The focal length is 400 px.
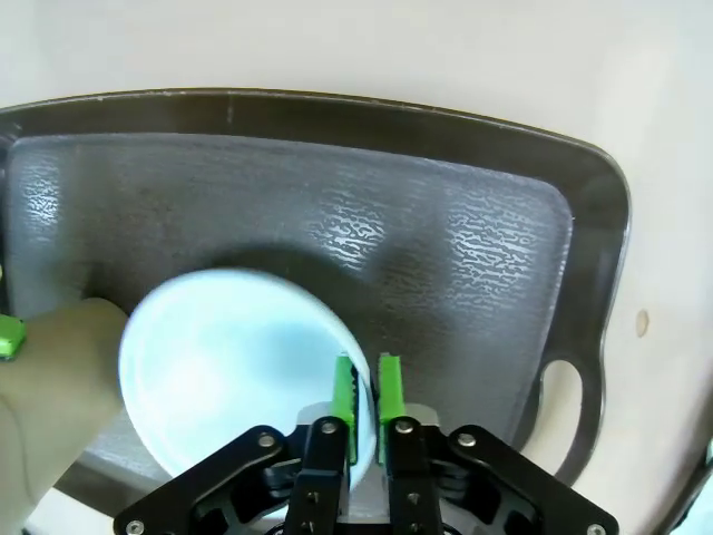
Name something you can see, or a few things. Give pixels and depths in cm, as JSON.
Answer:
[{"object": "tray", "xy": [446, 234], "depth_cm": 18.4}, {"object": "light blue bowl", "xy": [224, 380], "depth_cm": 17.0}]

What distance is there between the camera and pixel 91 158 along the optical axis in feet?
0.619

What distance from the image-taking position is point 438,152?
17.1 cm

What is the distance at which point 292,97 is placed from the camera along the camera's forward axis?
0.150 m

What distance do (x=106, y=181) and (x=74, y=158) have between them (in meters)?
0.032

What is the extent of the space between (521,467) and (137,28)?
26.3 centimetres

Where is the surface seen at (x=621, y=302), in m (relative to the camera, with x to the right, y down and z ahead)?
(0.138, 0.014, 0.186)

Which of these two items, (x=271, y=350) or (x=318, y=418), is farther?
(x=271, y=350)

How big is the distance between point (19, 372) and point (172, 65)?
0.166 metres

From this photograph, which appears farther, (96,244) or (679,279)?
(96,244)

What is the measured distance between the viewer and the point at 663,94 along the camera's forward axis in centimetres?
15.7

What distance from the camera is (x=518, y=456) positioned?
93 mm

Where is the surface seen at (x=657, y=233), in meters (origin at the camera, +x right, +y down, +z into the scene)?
(0.158, -0.023, 0.175)

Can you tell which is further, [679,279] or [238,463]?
[679,279]

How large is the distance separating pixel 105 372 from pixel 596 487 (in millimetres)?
305

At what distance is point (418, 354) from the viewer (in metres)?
0.198

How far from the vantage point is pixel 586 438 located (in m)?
0.168

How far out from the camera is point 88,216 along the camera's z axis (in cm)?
19.6
